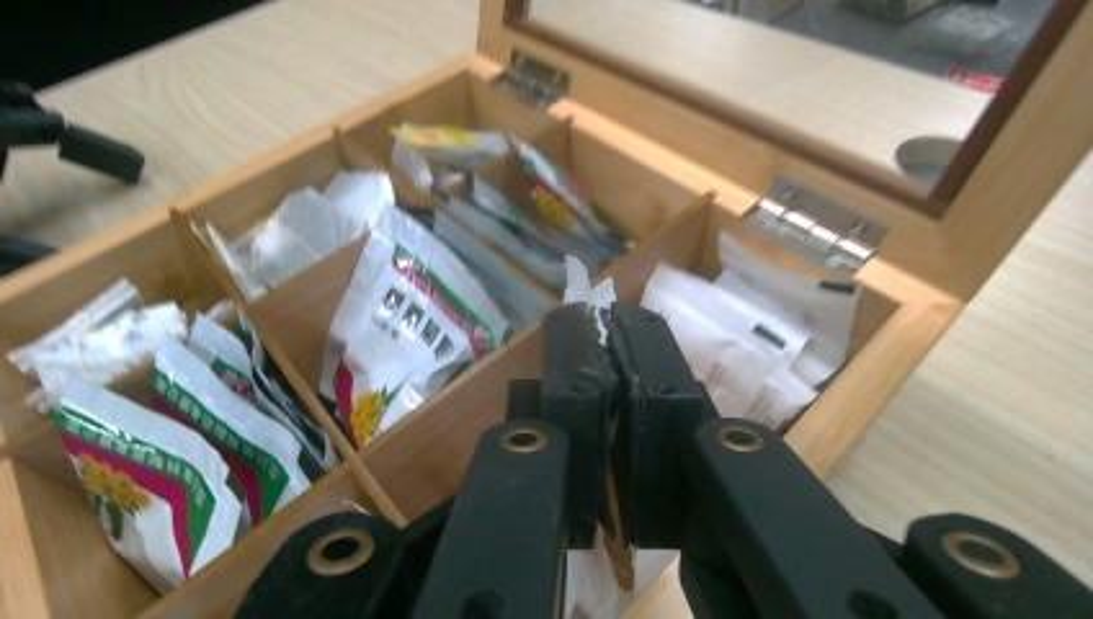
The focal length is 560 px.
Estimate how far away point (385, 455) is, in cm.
14.3
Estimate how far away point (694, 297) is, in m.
0.179
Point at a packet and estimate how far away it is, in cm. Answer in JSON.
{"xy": [418, 321], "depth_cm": 18.2}
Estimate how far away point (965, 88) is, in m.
0.346
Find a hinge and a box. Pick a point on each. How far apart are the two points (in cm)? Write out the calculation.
Hinge: at (537, 83), depth: about 24.4 cm
Box: at (676, 194), depth: about 20.0 cm
Gap across the image: about 7.6 cm
Depth gap = 24.4 - 20.0 = 4.4 cm
Total distance = sqrt(gap across the image^2 + depth gap^2) = sqrt(7.6^2 + 4.4^2) = 8.8 cm
